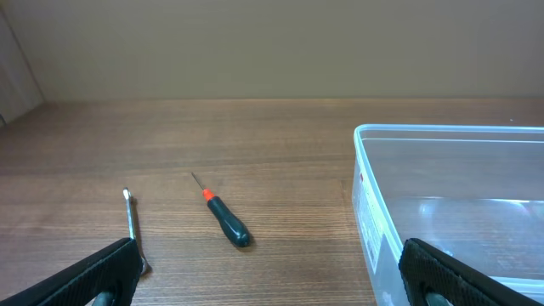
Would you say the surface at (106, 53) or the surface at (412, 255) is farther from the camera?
The surface at (106, 53), I'd say.
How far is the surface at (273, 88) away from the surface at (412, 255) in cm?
Roughly 55.5 centimeters.
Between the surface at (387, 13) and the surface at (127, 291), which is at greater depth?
The surface at (387, 13) is more distant.
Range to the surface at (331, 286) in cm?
The camera is 25.5 centimeters from the surface at (331, 286).
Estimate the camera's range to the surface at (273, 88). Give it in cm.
It's 61.2 centimeters away.
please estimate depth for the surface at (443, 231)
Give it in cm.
Roughly 30.4 centimeters from the viewpoint.
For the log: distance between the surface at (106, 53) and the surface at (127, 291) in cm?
roughly 62.6 centimeters
